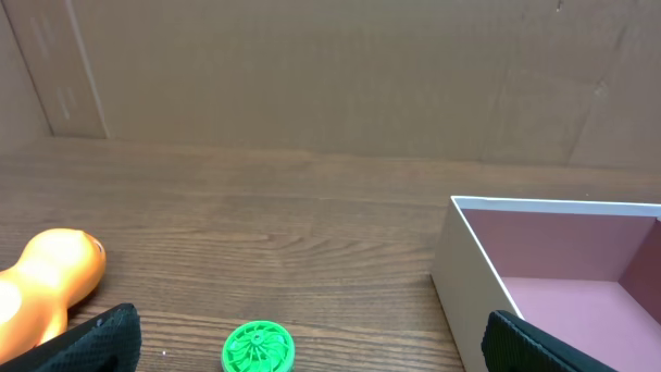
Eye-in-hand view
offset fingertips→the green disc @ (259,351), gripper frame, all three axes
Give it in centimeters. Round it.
The move is 4 cm left, 13 cm down and 10 cm forward.
